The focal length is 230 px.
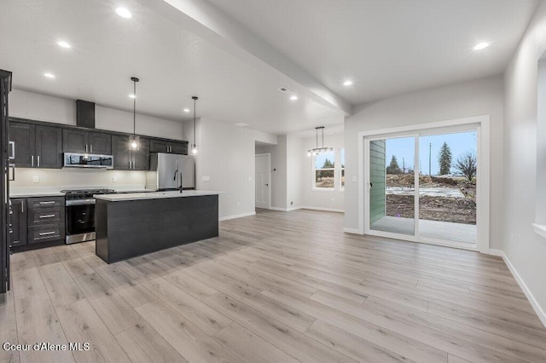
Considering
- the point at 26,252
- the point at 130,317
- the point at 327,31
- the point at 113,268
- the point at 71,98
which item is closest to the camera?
the point at 130,317

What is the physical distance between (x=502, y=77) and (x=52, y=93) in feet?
25.7

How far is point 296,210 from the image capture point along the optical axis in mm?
8680

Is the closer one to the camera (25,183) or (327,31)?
(327,31)

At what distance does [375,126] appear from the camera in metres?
4.82

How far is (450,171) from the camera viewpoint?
4.27 meters

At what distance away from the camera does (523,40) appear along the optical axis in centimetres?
262

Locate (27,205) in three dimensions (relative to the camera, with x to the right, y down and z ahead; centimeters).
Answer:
(-411, 41, 386)

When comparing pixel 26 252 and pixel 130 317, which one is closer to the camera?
pixel 130 317

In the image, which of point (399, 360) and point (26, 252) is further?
point (26, 252)

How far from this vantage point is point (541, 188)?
7.10ft

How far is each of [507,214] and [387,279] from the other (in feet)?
7.02

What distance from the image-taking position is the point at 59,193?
432 centimetres

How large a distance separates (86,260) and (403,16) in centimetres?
510

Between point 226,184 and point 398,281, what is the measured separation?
201 inches

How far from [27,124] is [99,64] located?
2142mm

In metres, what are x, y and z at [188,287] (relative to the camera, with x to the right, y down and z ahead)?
(-0.94, 1.18, 2.57)

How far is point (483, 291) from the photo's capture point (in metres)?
2.49

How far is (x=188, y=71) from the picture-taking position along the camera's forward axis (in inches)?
138

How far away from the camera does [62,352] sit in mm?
1623

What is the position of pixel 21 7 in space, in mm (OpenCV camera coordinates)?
(-2397, -1664, 2199)

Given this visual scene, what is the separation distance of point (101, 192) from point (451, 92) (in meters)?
6.98

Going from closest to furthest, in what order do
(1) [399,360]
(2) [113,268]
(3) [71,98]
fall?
(1) [399,360] → (2) [113,268] → (3) [71,98]
